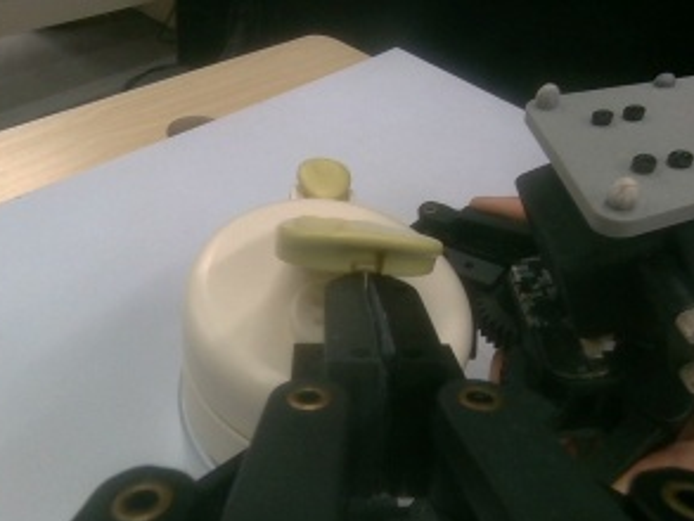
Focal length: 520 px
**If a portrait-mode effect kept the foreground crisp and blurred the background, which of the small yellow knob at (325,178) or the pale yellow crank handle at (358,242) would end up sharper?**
The pale yellow crank handle

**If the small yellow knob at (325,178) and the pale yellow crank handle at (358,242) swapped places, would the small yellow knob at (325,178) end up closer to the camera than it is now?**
Yes

